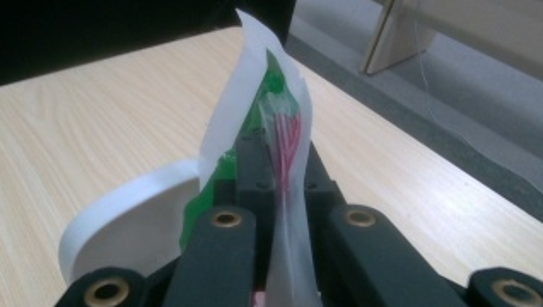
Estimate the depth separation of the spot at pixel x=361, y=116 relative to the spot at pixel x=98, y=258. (in millimetres) Answer in a sentence.

The additional distance from the camera to the spot at pixel x=361, y=116, beyond the spot at pixel x=98, y=258, is 386 mm.

Estimate the distance from the camera to the spot at pixel x=514, y=74. (in millimetres) Answer in a sentence.

In this image, the depth of the spot at pixel x=514, y=74 is roughly 2172 mm.

Depth to the spot at pixel x=335, y=5, please. (in millimetres) Answer in a sentence.

In camera coordinates, the spot at pixel x=335, y=5 has a depth of 2456 mm.

